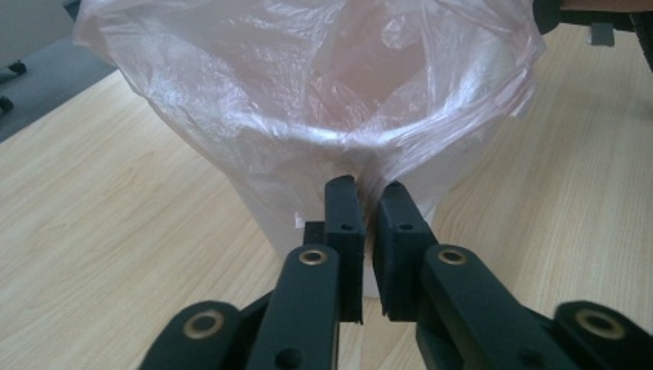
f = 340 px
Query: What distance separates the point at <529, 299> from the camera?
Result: 210 millimeters
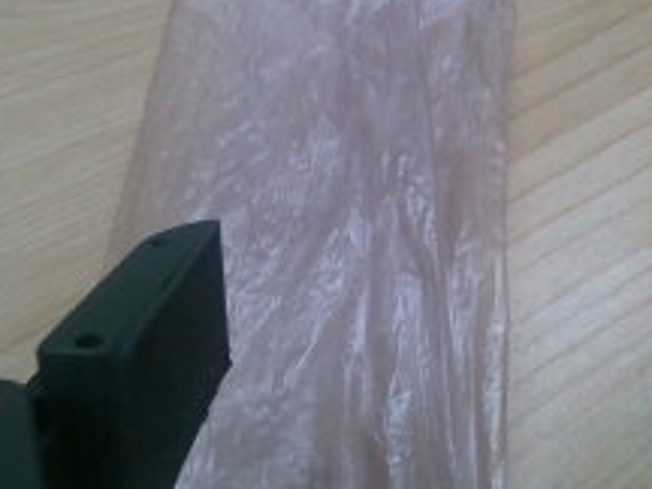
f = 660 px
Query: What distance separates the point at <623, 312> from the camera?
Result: 132 millimeters
